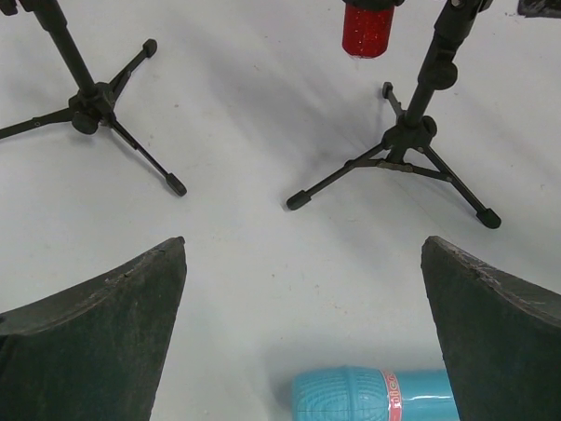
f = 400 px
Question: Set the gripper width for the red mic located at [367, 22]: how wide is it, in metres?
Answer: about 0.037 m

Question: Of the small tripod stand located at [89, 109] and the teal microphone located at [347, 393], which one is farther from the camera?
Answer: the small tripod stand

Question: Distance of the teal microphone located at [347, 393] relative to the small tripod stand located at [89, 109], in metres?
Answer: about 0.332 m

